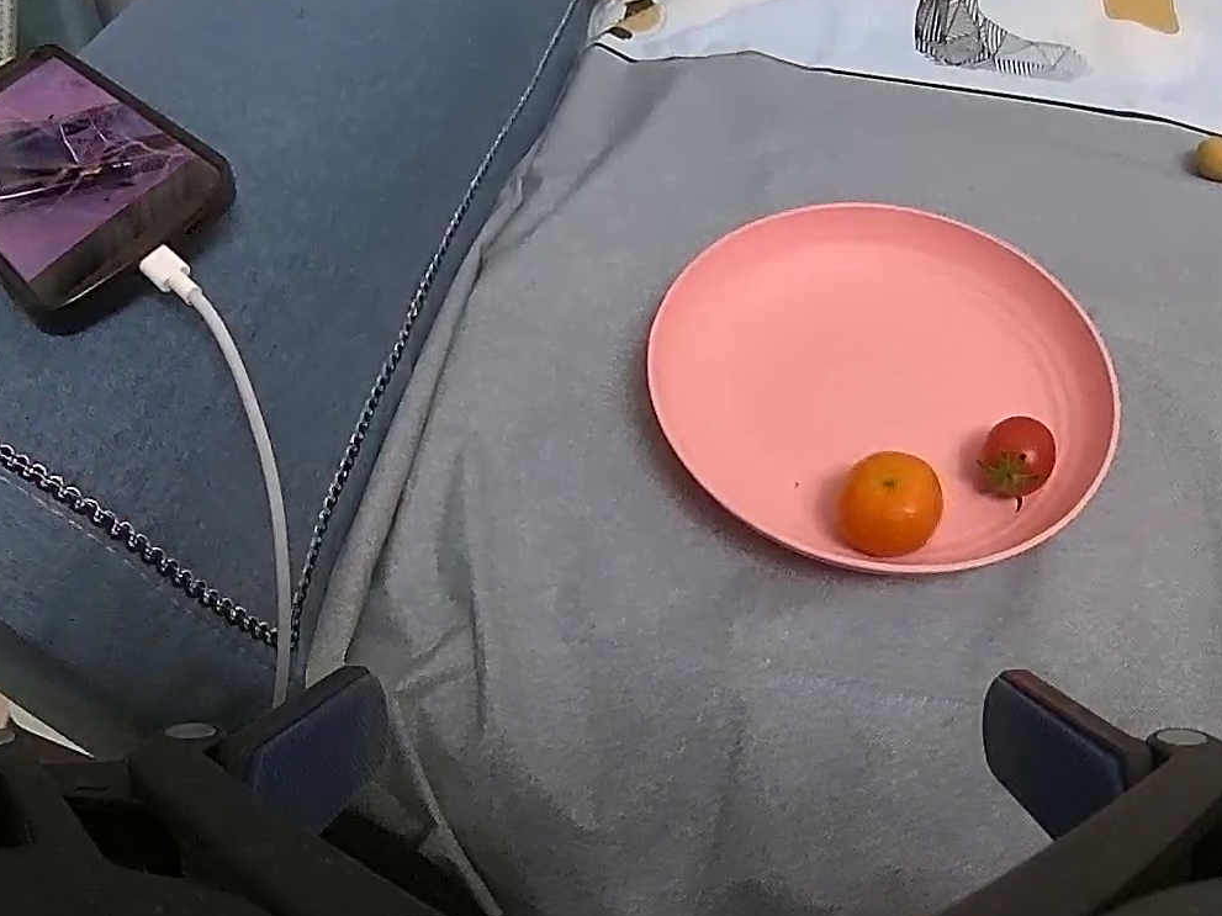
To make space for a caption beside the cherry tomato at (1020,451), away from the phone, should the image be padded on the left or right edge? right
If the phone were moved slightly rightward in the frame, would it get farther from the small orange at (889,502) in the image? no
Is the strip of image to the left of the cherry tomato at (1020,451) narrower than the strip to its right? no
